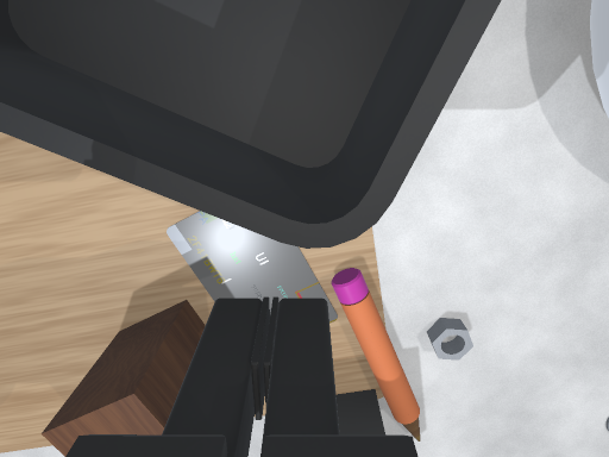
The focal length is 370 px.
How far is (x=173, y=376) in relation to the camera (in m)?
0.16

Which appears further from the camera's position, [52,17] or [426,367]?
[426,367]

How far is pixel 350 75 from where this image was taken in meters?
0.15

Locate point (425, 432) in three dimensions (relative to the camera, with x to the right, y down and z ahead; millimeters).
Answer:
(75, 127, 231)

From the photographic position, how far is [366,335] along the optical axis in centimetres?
18.5

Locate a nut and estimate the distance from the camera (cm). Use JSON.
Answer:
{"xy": [452, 345], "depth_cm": 20.3}

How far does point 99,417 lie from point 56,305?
0.279 feet

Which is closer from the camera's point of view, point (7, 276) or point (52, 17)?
point (52, 17)

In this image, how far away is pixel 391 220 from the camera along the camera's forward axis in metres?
0.18

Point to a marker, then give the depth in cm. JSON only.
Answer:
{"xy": [377, 346], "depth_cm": 18.8}

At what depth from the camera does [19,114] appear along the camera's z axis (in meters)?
0.09

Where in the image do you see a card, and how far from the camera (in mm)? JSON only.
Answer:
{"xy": [244, 262], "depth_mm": 188}

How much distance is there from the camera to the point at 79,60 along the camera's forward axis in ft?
0.50

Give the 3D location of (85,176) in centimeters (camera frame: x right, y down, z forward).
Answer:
(-10.2, -2.4, 17.3)

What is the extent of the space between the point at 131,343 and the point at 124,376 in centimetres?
3.0

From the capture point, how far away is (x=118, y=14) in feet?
0.48

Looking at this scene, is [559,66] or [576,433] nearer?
[559,66]

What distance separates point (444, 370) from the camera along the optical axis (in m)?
0.21

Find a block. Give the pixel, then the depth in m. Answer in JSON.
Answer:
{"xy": [131, 380], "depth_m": 0.147}

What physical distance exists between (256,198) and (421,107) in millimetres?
49

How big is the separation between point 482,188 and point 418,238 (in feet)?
0.12
